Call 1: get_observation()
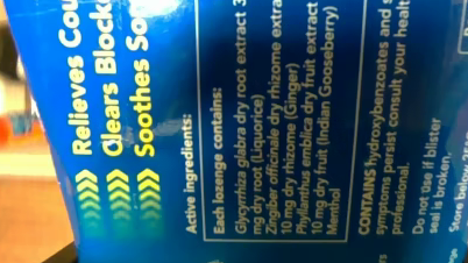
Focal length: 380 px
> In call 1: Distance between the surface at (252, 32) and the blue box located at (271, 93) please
Estimated: 9 millimeters.
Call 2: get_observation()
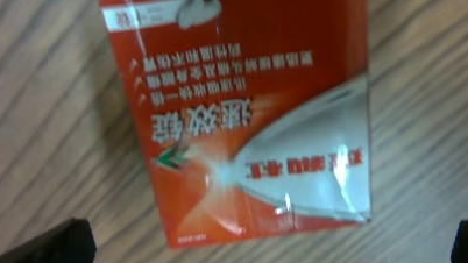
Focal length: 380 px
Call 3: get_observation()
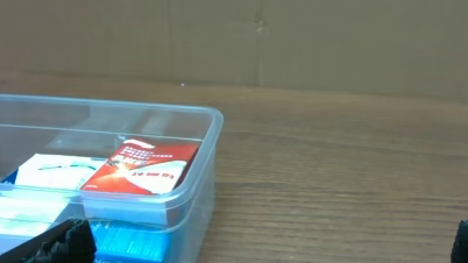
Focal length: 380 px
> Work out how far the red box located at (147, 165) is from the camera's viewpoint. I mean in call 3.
It's 333 millimeters away.
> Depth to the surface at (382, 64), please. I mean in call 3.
The surface at (382, 64) sits about 585 millimeters away.
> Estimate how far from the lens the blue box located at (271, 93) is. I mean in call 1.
About 56 millimeters.
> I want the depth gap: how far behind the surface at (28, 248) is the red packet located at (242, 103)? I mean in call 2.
30 millimeters, approximately.
